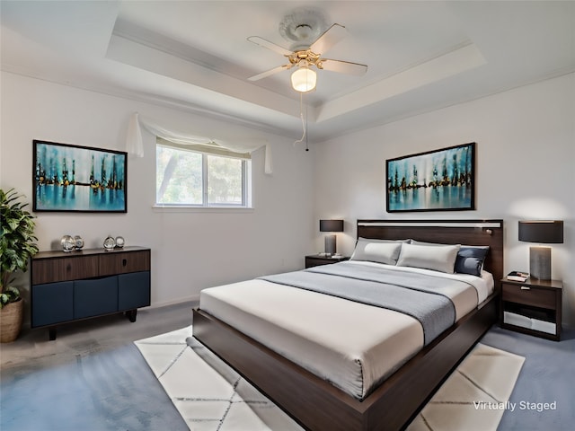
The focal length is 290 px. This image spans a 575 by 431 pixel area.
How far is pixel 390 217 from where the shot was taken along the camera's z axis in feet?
14.9

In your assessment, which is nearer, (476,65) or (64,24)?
(64,24)

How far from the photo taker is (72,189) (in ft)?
10.7

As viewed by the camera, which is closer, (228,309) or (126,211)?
(228,309)

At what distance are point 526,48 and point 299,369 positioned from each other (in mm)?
3315

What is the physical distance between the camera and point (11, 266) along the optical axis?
265 centimetres

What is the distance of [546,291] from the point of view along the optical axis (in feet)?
9.21

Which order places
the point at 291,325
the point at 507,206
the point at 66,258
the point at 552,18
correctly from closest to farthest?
1. the point at 291,325
2. the point at 552,18
3. the point at 66,258
4. the point at 507,206

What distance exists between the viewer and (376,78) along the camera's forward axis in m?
3.71

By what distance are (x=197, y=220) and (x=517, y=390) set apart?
12.5 ft

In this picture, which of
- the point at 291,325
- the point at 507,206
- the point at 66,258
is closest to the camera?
the point at 291,325

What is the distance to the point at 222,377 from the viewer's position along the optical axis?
7.17ft

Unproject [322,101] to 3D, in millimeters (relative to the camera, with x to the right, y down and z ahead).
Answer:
(537, -1720, 4453)

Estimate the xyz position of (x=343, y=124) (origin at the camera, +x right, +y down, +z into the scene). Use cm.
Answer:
(90, -146, 470)

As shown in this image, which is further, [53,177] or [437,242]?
[437,242]

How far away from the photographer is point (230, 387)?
2.06 meters

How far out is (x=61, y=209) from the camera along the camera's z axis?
3.19m

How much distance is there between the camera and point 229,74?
11.7ft

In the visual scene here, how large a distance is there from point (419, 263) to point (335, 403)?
244cm

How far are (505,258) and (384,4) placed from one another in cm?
303

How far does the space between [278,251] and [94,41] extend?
12.4 feet

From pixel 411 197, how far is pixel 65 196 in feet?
14.3

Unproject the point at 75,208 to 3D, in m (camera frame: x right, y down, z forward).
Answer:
(-2.36, -0.08, 3.28)
